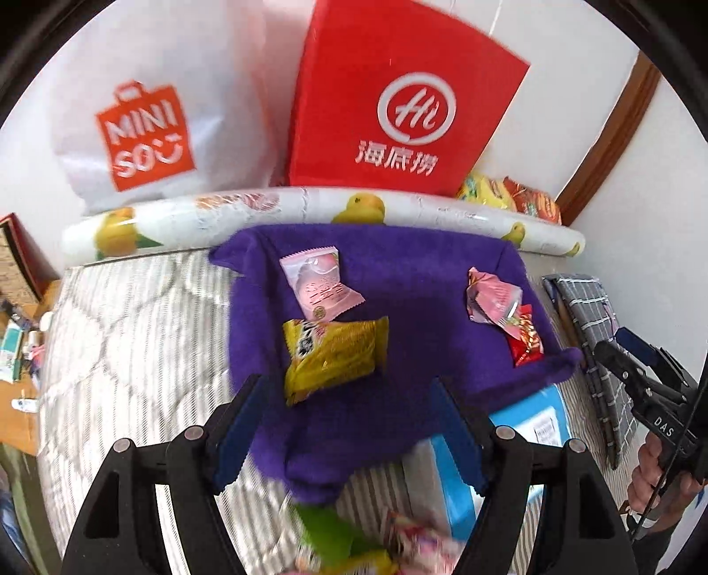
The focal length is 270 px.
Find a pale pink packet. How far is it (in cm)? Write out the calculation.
Pixel: (323, 296)
Edge pixels: (295, 294), (339, 273)
Span in the image = √((339 − 295)² + (294 − 273)²) = 49 px
Actual span ≈ 4.3 cm
Distance = focal length × actual span / span in the image = 270 × 4.3 / 49 = 23.7 cm
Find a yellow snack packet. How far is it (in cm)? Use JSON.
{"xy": [330, 354], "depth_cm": 17.9}
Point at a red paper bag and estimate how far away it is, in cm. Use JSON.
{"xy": [404, 94], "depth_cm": 19.7}
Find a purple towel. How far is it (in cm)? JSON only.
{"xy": [409, 274], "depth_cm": 29.5}
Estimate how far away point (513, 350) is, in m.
0.268
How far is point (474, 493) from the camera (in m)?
0.135
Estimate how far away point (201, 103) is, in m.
0.143
